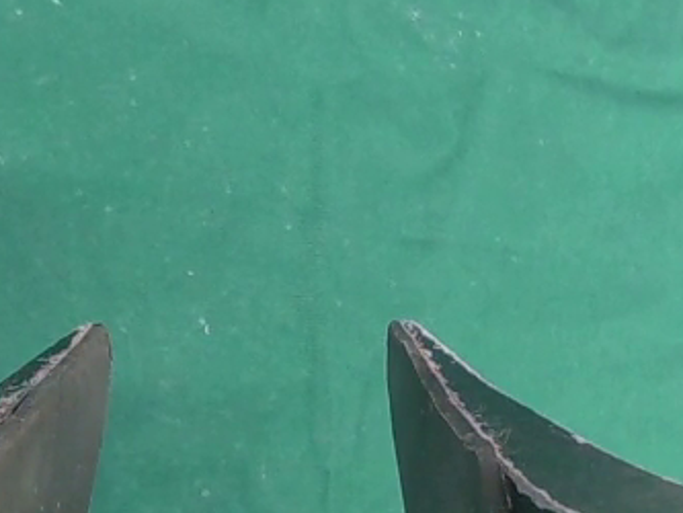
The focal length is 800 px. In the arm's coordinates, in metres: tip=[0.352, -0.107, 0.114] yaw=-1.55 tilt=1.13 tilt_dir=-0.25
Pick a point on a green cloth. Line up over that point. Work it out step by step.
Green cloth: pixel (243, 37)
Spot straight below the gripper: (91, 351)
Gap right in the image ~ 0.047 m
Gap up in the image ~ 0.107 m
Image right, in the arm's axes = (cos(yaw), sin(yaw)) = (cos(-1.55), sin(-1.55)) = (0.021, -1.000)
Image up, in the arm's axes = (-sin(yaw), cos(yaw)) = (1.000, 0.021)
Move = gap right * image right + gap up * image up = 0.047 * (0.021, -1.000) + 0.107 * (1.000, 0.021) = (0.108, -0.045) m
Goal = tip + move = (0.352, -0.107) + (0.108, -0.045) = (0.460, -0.152) m
Distance to move = sqrt(0.108**2 + (-0.045)**2) = 0.117 m
Lined up to begin with (within 0.02 m)? 0.117 >= 0.02, so no
